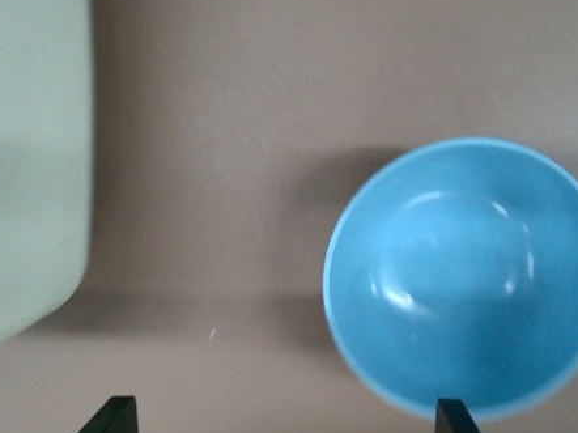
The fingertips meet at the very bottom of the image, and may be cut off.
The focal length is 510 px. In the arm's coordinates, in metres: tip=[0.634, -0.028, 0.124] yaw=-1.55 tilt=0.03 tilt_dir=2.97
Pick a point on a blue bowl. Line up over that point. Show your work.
Blue bowl: pixel (468, 277)
Going straight down, the gripper lands at: (301, 319)
Error right in the image ≈ 0.093 m
Error up in the image ≈ 0.025 m
Image right, in the arm's axes = (cos(yaw), sin(yaw)) = (cos(-1.55), sin(-1.55)) = (0.021, -1.000)
Image up, in the arm's axes = (-sin(yaw), cos(yaw)) = (1.000, 0.021)
Move = error right × image right + error up × image up = 0.093 × (0.021, -1.000) + 0.025 × (1.000, 0.021) = (0.027, -0.092) m
New position = tip + move = (0.634, -0.028) + (0.027, -0.092) = (0.661, -0.120) m
Distance to move = √(0.027² + (-0.092)²) = 0.096 m
Lined up before the move (within 0.02 m)? 0.096 ≥ 0.02, so no
